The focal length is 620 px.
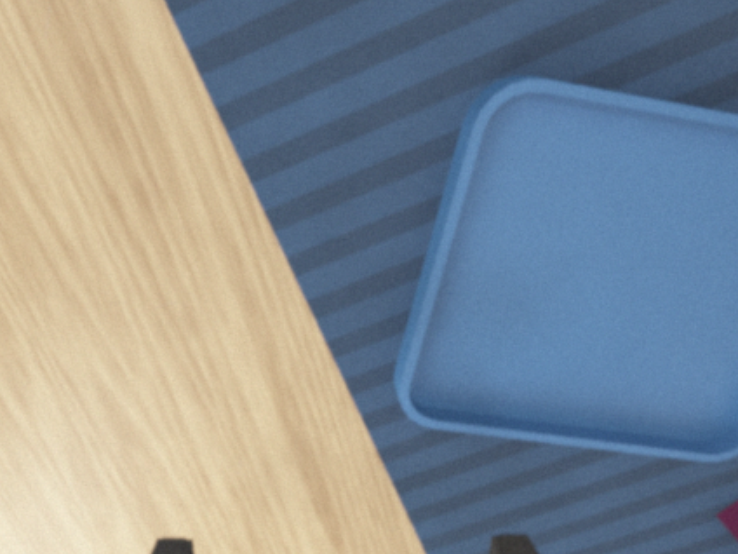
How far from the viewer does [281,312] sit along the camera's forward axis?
0.875 feet

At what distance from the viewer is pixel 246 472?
29.9cm

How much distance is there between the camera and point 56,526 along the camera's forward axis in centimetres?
29.6

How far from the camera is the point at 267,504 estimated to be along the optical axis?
1.011 ft

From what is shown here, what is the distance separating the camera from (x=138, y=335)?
26.1 centimetres

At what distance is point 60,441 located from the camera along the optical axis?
0.908 feet

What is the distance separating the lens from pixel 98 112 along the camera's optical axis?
0.732ft

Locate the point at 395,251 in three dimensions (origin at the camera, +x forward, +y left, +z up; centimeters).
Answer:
(26.3, -1.0, 1.0)

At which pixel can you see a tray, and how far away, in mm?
(634, 269), 279 mm

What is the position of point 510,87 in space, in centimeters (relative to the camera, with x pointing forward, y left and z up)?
(23.0, -4.9, 6.7)

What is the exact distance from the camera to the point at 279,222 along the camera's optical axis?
25.0 centimetres
